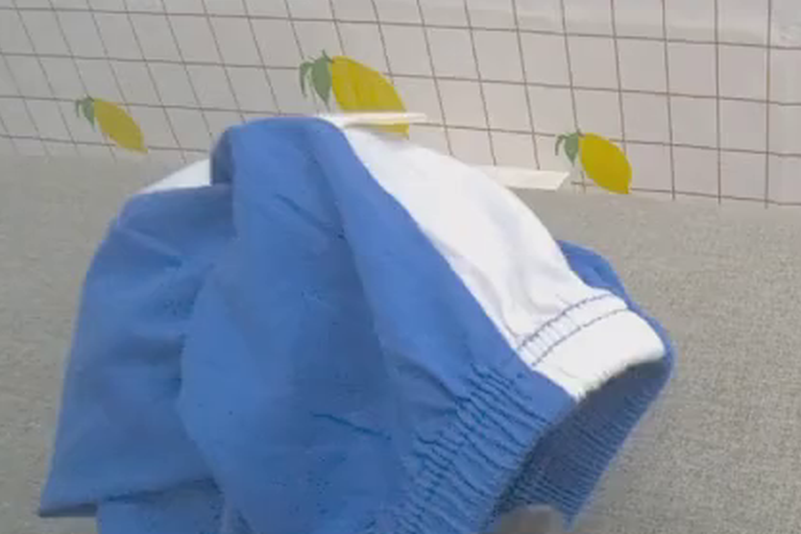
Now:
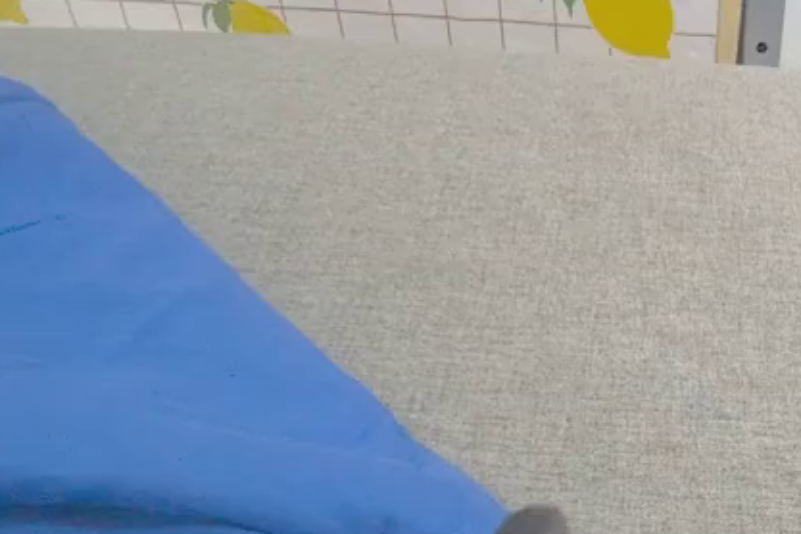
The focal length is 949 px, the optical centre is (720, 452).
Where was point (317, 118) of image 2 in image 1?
[747, 294]
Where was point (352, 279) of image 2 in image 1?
out of view
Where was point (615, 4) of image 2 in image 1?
out of view
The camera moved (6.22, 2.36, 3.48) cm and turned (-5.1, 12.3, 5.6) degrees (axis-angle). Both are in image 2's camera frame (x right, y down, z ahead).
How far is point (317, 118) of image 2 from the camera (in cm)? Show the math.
Match in image 1: (747, 294)
Lens distortion: small
With the camera's turn undone = (747, 294) rotated by (5.1, -12.3, -5.6) degrees = (519, 210)
Disparity in x = 519 - 317 = 202 px
Pixels from centre = 519 - 720 = -201 px
Depth = (focal length · move right - pixels from centre · move ahead) / disparity = (949 · 6.22 - (-201) · 3.48) / 202 = (5902.78 - (-699.48)) / 202 = 6602.26 / 202 = 32.7 cm
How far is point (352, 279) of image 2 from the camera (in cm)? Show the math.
Match in image 1: out of view, so can't triangulate
Estimated depth ≈ 25.4 cm
